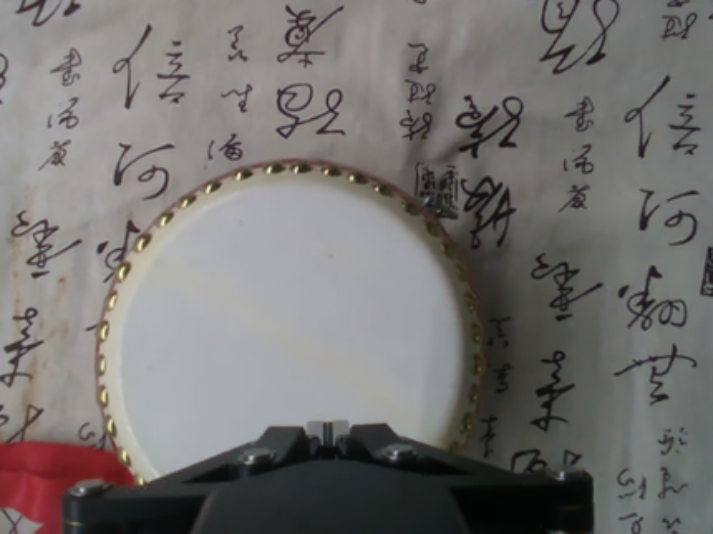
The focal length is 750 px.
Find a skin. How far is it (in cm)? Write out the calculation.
Pixel: (287, 344)
Edges: (98, 333), (471, 293)
Size in the image = √((471 - 98)² + (333 - 293)²) = 375 px
Physical size ≈ 15.4 cm
Depth = focal length · physical size / size in the image = 750 · 15.4 / 375 = 30.8 cm
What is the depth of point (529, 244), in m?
0.417
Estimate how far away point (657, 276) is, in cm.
41.6
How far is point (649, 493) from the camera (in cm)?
40.5
